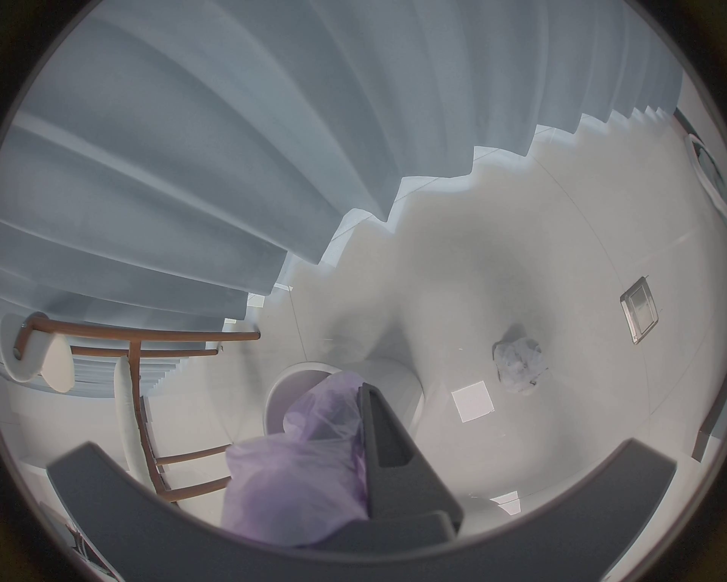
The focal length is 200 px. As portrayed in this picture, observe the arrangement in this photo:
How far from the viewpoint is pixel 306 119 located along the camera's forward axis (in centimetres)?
19.2

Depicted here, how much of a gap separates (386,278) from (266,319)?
428 mm

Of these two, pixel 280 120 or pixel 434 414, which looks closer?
pixel 280 120

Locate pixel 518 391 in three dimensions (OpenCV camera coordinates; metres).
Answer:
(0.280, 0.178, 0.269)

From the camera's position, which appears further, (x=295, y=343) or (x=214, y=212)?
(x=295, y=343)

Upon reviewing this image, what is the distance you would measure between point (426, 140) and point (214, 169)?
0.366m

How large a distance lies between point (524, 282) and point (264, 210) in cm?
52.6

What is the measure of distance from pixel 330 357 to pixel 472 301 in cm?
36.2

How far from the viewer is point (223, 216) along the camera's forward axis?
26.5 cm

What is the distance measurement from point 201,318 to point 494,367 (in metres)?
0.872

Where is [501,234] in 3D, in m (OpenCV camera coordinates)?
(0.301, -0.124, 0.356)

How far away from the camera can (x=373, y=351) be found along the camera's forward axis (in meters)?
0.440

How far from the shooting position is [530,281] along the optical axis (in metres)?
0.320

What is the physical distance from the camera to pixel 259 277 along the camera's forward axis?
1.673ft

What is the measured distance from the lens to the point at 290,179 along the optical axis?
324mm

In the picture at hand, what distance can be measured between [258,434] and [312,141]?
2.792 ft

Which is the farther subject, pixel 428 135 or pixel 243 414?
pixel 243 414

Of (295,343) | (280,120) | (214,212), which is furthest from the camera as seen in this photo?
(295,343)

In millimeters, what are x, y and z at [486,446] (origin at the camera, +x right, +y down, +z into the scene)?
(256, 316, 294)

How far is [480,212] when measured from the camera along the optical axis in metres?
0.381

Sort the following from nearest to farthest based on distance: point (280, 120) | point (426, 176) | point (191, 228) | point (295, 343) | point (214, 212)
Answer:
point (280, 120)
point (214, 212)
point (191, 228)
point (426, 176)
point (295, 343)

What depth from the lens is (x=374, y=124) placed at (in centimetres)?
25.7

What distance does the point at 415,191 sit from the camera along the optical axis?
0.453 m
